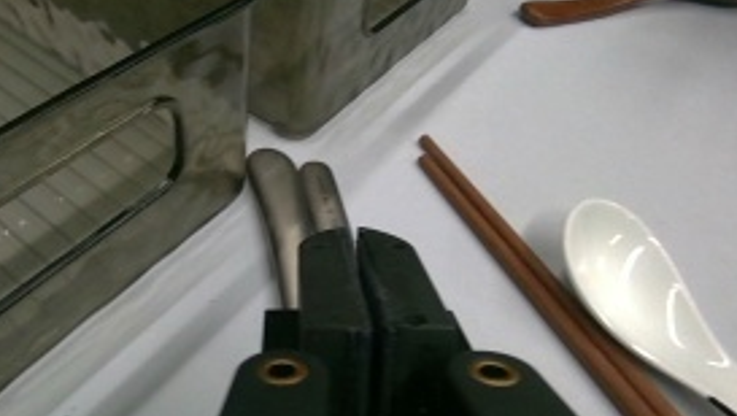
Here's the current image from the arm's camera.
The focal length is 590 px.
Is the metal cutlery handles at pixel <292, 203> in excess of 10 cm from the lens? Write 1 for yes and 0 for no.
1

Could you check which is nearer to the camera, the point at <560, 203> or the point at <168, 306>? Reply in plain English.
Out of the point at <560, 203> and the point at <168, 306>, closest to the camera is the point at <168, 306>.

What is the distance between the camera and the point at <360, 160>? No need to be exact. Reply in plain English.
The estimated depth of the point at <360, 160> from the camera is 23 cm.

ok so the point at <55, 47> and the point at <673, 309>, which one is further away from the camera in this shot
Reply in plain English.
Of the point at <55, 47> and the point at <673, 309>, the one with the larger depth is the point at <55, 47>.

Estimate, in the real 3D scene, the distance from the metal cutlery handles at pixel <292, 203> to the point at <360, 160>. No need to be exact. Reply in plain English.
The metal cutlery handles at pixel <292, 203> and the point at <360, 160> are 4 cm apart.

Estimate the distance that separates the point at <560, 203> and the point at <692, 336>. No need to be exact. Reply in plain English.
The estimated distance from the point at <692, 336> to the point at <560, 203> is 7 cm.

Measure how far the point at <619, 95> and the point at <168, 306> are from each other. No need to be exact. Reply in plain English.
Taking depth into account, the point at <619, 95> and the point at <168, 306> are 23 cm apart.

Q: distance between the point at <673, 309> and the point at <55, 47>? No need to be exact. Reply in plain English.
Going straight from the point at <673, 309> to the point at <55, 47> covers 25 cm.

